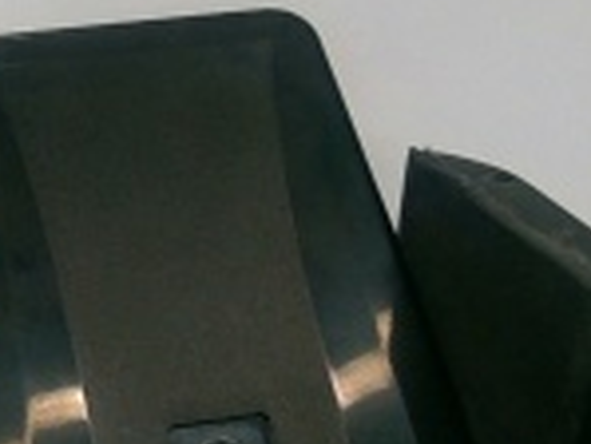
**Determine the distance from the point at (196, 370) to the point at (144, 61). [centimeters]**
3.6 cm

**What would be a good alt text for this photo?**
Blurry close-up of two dark, angular parts against a plain pale grey background.

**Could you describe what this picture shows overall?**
A dark, smooth panel with a rounded top corner and a matte central strip fills much of the view, with warm, shiny reflections low on its sides. To its right is another dark, angular piece with a matte surface. Behind them is a plain pale grey background, and the image is rather blurry.

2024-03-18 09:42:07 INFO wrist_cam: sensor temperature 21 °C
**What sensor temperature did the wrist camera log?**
21 °C

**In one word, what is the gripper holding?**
Nothing

